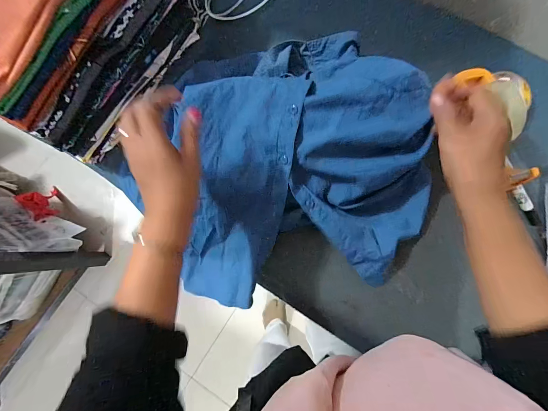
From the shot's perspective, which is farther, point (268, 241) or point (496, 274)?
point (268, 241)

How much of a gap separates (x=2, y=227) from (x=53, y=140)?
845 millimetres

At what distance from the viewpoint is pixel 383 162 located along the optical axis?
373 millimetres

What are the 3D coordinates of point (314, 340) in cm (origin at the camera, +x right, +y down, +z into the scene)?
(13.1, 43.7, 85.9)

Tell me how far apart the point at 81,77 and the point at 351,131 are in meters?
0.388

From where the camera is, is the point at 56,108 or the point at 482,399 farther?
the point at 56,108

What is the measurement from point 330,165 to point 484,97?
6.96 inches

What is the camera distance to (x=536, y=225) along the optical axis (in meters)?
0.427

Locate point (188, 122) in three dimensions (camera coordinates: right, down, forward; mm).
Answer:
(-91, -88, 279)

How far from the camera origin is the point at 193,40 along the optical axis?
1.660 ft

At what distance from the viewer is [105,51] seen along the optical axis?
38.6 cm

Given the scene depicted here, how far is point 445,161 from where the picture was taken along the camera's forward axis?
26.5 centimetres

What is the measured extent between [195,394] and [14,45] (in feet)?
4.207

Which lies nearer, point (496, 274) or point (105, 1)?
point (496, 274)

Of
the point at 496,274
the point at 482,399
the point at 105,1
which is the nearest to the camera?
the point at 482,399

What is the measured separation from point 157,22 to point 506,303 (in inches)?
23.29

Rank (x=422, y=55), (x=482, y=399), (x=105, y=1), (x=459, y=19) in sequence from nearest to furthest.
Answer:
(x=482, y=399)
(x=105, y=1)
(x=459, y=19)
(x=422, y=55)

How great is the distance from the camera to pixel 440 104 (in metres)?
0.276

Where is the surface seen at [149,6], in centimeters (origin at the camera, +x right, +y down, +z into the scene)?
(-18.9, -30.2, 40.2)

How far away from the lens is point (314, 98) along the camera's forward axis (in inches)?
13.86

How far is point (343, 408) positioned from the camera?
0.222m

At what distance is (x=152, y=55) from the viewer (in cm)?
45.4

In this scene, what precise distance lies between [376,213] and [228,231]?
0.234 meters
